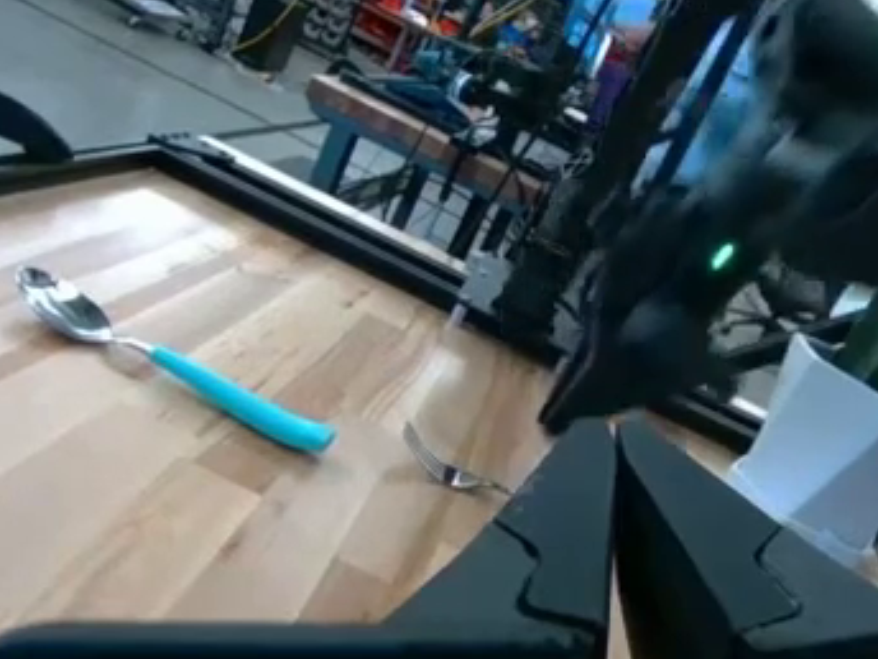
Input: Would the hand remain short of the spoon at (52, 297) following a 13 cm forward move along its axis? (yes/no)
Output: Yes
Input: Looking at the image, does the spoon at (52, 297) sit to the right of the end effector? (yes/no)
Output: No
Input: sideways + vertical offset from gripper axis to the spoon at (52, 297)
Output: 28.1 cm left, 8.6 cm down
